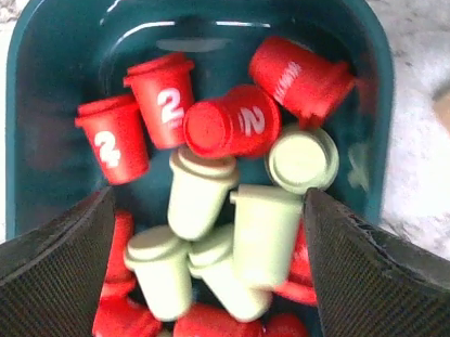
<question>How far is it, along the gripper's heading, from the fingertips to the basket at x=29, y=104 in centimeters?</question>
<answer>6.4</answer>
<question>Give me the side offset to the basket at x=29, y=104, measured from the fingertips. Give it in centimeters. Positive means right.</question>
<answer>-8.2</answer>
